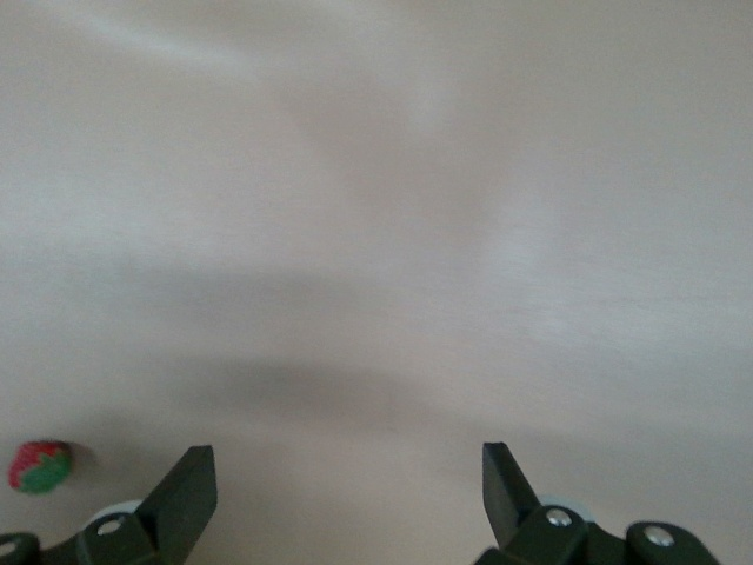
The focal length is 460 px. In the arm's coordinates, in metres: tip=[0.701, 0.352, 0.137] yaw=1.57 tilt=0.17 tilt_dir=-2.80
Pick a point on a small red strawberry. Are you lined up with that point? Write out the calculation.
Small red strawberry: pixel (40, 465)
Going straight down, the gripper lands at: (373, 385)
Error right in the picture ≈ -0.216 m
Error up in the picture ≈ -0.048 m
Picture right, in the arm's axes = (cos(yaw), sin(yaw)) = (cos(1.57), sin(1.57)) = (0.001, 1.000)
Picture up, in the arm's axes = (-sin(yaw), cos(yaw)) = (-1.000, 0.001)
Move = error right · picture right + error up · picture up = -0.216 · (0.001, 1.000) + (-0.048) · (-1.000, 0.001) = (0.048, -0.216) m
Target = tip + move = (0.701, 0.352) + (0.048, -0.216) = (0.749, 0.136) m
Length of the move = √(0.048² + (-0.216)²) = 0.221 m
Lined up (within 0.02 m)? 0.221 ≥ 0.02, so no
